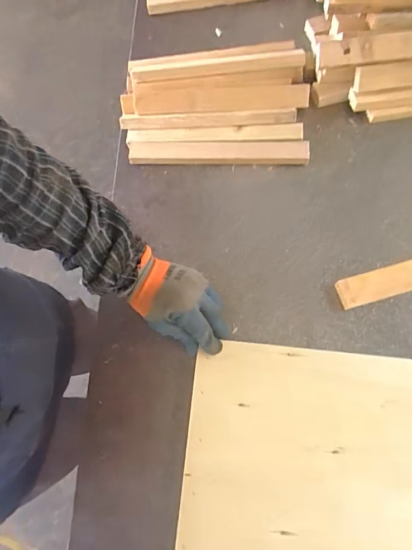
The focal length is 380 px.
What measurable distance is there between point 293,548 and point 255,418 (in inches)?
5.68

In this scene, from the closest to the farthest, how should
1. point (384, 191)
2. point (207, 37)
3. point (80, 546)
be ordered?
1. point (80, 546)
2. point (384, 191)
3. point (207, 37)

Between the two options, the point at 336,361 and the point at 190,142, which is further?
the point at 190,142

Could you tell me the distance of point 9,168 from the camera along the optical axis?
1.139 feet

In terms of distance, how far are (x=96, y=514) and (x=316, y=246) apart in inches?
18.13

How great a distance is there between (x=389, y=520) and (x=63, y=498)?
1.091m

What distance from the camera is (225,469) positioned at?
1.508 ft

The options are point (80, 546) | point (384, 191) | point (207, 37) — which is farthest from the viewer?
point (207, 37)

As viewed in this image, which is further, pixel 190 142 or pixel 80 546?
pixel 190 142

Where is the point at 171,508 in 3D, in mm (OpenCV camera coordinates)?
(-41, 279, 451)

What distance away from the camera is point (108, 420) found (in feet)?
1.675

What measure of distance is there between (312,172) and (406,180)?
0.146 metres

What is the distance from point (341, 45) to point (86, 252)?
0.486 m

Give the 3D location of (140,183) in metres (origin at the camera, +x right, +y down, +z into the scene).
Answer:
(-0.107, -0.150, 0.621)

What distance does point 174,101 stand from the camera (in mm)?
629

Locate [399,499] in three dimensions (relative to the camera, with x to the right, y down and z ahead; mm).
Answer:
(233, 270, 454)

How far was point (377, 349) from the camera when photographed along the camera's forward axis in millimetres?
517

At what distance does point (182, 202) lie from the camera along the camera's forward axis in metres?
0.600

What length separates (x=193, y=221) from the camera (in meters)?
0.588

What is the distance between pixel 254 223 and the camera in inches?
22.76

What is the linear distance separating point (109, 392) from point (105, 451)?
0.074 m

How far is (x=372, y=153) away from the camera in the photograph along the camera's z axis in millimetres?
612

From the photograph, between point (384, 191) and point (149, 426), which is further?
point (384, 191)
